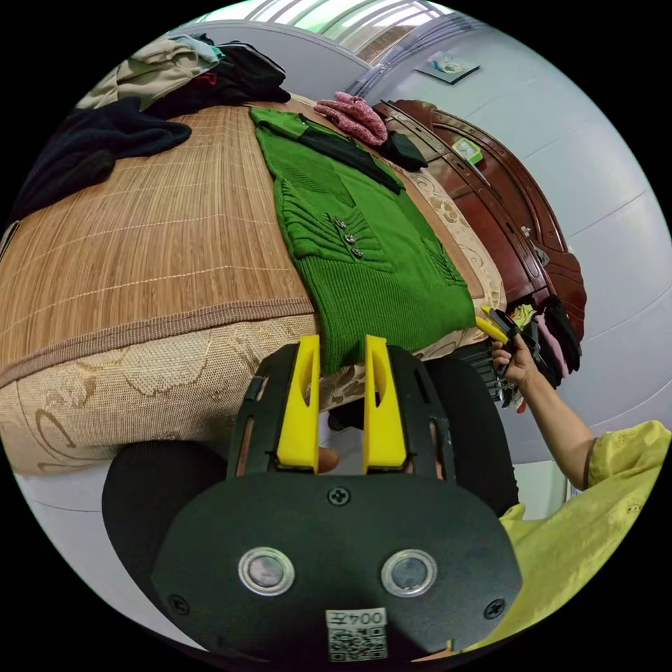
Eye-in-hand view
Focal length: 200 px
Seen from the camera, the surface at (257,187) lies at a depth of 186 millimetres.
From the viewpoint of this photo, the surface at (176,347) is 103 millimetres away.
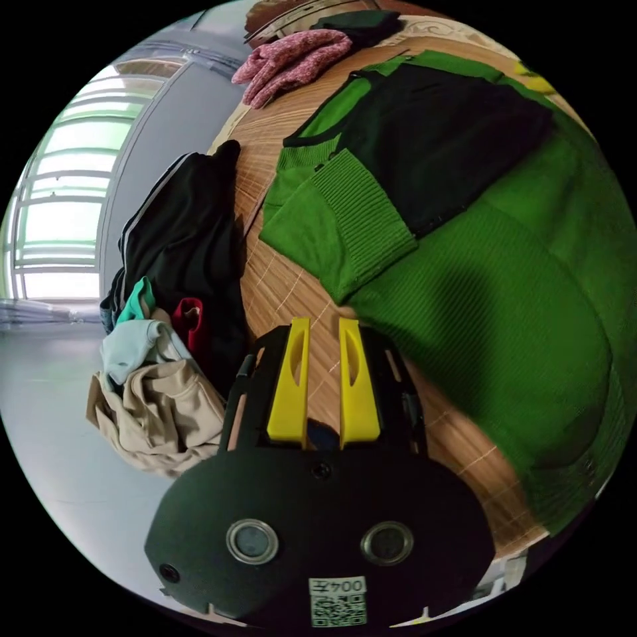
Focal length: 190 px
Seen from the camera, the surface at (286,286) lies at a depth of 251 millimetres.
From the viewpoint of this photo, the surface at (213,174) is 310 millimetres away.
